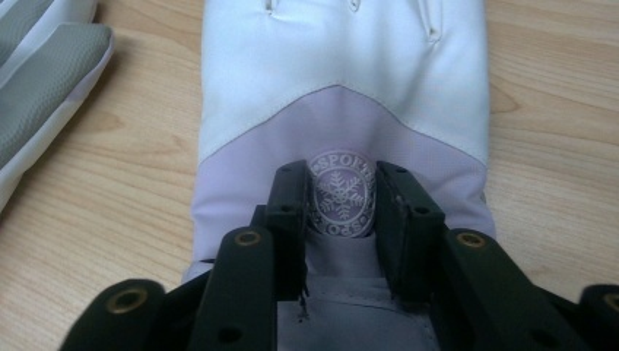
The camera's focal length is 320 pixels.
Q1. Which direction should a lid resting on the glove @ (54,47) be shifted in the image to cover the round embossed snowflake badge instead, right or left?
A1. right

Q2. To push the glove aside, should the gripper travel along the right or left part of the frame?
A2. left

Q3. If the gripper traveled in a straight line from the camera to each object, which trip would be shorter, the glove or the round embossed snowflake badge?
A3. the round embossed snowflake badge

Q4. If a sensor reports each object's distance from the lens in meters, which reading would be lower, the round embossed snowflake badge or the glove?
A4. the round embossed snowflake badge

